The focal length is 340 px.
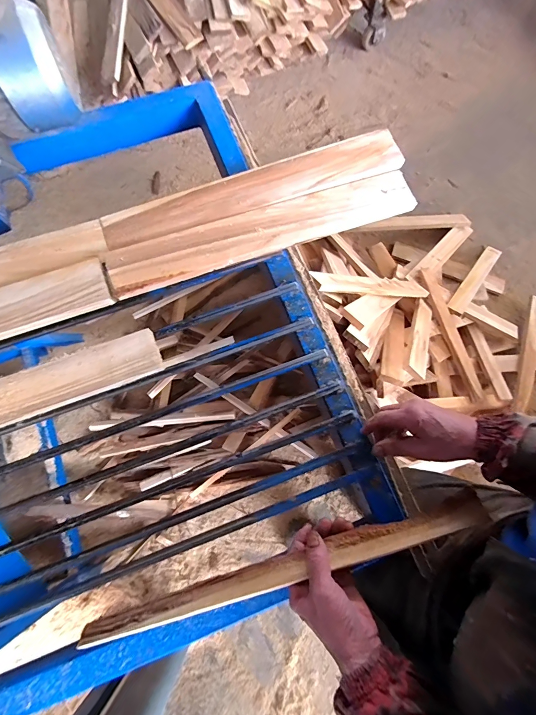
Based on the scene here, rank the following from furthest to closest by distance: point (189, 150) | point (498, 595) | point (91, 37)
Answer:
point (189, 150)
point (91, 37)
point (498, 595)

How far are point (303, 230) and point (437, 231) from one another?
4.018 ft

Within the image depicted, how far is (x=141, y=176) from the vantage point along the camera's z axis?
5.392 feet

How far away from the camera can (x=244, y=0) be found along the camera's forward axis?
3.807 ft

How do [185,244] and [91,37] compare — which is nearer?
[185,244]

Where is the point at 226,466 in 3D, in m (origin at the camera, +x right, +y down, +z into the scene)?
(-0.153, 0.409, 1.289)

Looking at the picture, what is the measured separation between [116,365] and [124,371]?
0.54 inches

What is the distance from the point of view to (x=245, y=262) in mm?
563

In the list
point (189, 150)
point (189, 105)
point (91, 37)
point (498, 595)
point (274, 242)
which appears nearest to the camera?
point (498, 595)

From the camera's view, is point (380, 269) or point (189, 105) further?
point (380, 269)

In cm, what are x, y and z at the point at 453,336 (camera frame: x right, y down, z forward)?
(70.1, -8.0, 130.2)

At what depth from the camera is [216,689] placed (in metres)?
1.119

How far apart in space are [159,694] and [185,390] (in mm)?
798

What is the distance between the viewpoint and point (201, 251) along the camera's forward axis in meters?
0.539

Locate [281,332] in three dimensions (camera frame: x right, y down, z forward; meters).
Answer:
(0.022, -0.039, 0.538)

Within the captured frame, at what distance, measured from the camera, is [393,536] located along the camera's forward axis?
0.416 m

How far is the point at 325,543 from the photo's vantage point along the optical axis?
421 millimetres

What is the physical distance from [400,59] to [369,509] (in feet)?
6.714

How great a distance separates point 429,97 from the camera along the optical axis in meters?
1.627

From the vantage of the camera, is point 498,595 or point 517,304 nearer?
point 498,595

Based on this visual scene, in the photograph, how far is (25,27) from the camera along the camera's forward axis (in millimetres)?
437

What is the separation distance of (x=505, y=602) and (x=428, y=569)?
231mm

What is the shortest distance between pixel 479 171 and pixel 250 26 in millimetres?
1148
